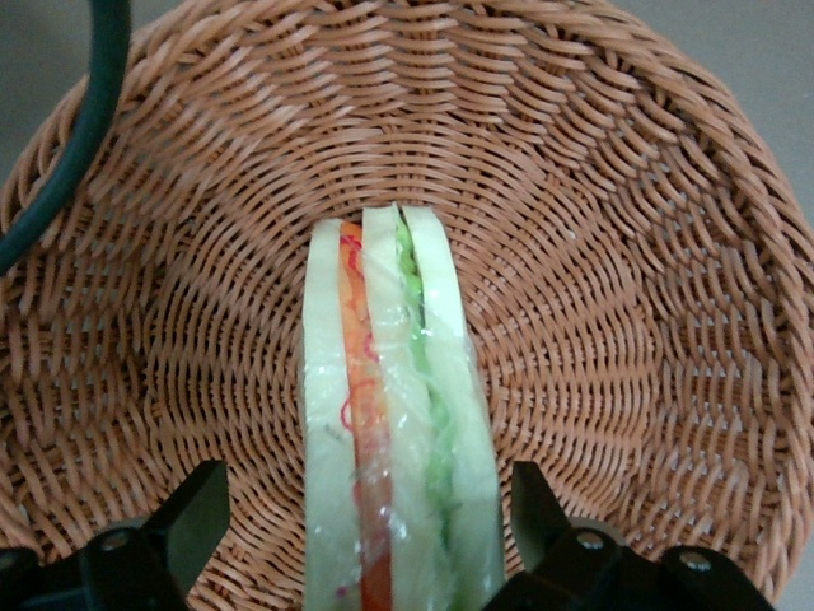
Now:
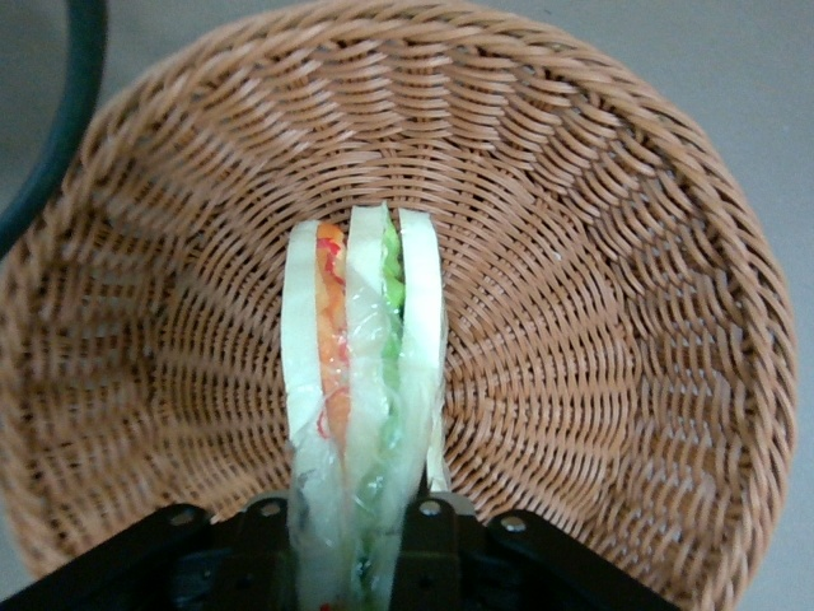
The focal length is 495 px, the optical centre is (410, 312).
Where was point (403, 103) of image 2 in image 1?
[405, 73]
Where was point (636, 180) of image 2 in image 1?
[656, 148]
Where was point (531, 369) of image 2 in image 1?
[547, 355]
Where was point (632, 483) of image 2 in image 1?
[656, 473]
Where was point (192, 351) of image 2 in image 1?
[185, 346]
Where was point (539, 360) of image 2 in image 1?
[556, 345]
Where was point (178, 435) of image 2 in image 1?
[172, 436]
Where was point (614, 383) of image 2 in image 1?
[635, 369]
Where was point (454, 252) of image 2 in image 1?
[463, 232]
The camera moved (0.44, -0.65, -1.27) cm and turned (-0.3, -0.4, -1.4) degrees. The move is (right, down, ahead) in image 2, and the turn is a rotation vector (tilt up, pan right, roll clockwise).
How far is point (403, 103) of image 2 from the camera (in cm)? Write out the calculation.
In image 1: (405, 73)
Lens distortion: small
With the camera's turn undone = (405, 73) rotated by (0.3, 0.4, 1.4) degrees = (414, 70)
Disparity in y = 70 - 103 = -33 px
Pixels from centre = 70 - 312 = -242 px
Depth = (focal length · move down - pixels from centre · move ahead) / disparity = (495 · (-0.65) - (-242) · (-1.27)) / (-33) = (-321.75 - 307.34) / (-33) = -629.09 / (-33) = 19.1 cm
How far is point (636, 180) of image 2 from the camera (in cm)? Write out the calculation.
In image 1: (656, 148)
Lens distortion: small
With the camera's turn undone = (656, 148) rotated by (0.3, 0.4, 1.4) degrees = (665, 151)
Disparity in x = 665 - 636 = 29 px
Pixels from centre = 665 - 410 = 255 px
Depth = (focal length · move right - pixels from centre · move ahead) / disparity = (495 · 0.44 - 255 · (-1.27)) / 29 = (217.8 - (-323.85)) / 29 = 541.65 / 29 = 18.7 cm
